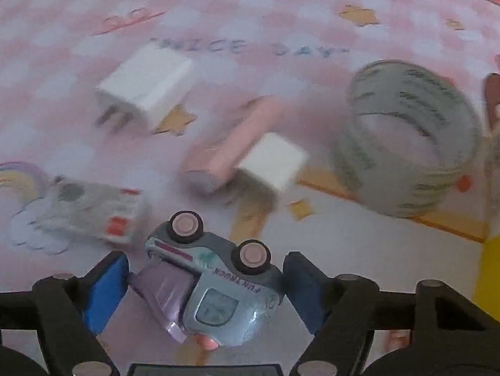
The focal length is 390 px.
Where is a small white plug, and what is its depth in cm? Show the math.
Position in the image: (271, 165)
Opposite edges: (251, 147), (297, 177)
Size in the image = sqrt((297 - 251)^2 + (177 - 147)^2) = 55 px
Physical size ≈ 2.8 cm
Depth = focal length * physical size / size in the image = 390 * 2.8 / 55 = 19.9 cm
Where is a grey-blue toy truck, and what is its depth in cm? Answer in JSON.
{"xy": [217, 289], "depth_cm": 12.7}
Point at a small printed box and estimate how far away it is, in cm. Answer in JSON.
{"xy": [94, 212], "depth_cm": 19.1}
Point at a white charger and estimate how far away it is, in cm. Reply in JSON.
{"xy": [145, 88], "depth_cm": 22.4}
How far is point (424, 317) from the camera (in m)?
0.067
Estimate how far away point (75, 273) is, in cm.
18.8
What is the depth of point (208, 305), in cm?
12.6
